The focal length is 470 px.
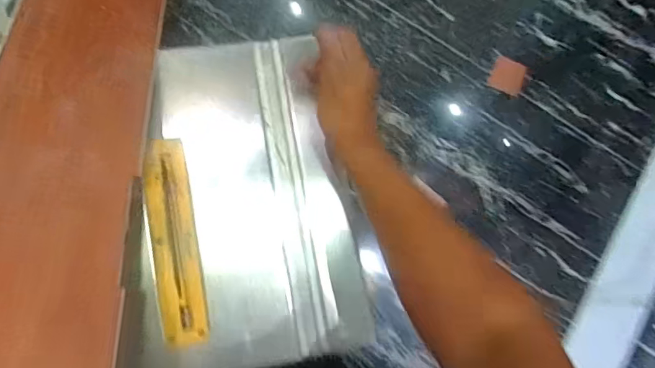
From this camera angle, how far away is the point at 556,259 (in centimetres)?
89.4

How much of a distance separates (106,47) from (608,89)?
35.93 inches

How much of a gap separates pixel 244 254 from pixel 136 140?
178 millimetres

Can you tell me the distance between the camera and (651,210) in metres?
0.899

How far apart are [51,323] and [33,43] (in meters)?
0.361

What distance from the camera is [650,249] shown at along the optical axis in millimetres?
885

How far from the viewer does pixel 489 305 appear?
0.356m

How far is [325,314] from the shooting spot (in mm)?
564

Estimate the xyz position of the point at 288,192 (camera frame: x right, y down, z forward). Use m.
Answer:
(-0.049, 0.011, 0.579)

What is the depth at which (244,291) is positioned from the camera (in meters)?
0.555

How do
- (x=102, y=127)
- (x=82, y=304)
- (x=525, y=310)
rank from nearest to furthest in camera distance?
(x=525, y=310), (x=82, y=304), (x=102, y=127)

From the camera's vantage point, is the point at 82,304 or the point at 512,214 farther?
the point at 512,214

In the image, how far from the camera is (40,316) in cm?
39.8

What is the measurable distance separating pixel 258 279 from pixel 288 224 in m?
0.074

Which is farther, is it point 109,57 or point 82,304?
point 109,57

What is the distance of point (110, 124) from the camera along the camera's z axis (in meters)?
0.512

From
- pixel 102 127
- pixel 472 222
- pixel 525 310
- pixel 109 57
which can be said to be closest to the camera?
pixel 525 310

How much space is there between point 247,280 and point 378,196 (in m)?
0.205

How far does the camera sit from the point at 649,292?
2.925ft

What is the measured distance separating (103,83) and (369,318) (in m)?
0.563

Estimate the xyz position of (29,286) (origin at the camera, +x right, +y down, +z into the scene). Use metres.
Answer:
(-0.260, 0.090, 0.410)

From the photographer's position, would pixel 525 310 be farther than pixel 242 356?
No

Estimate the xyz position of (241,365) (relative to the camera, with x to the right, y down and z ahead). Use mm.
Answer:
(-98, 208, 538)
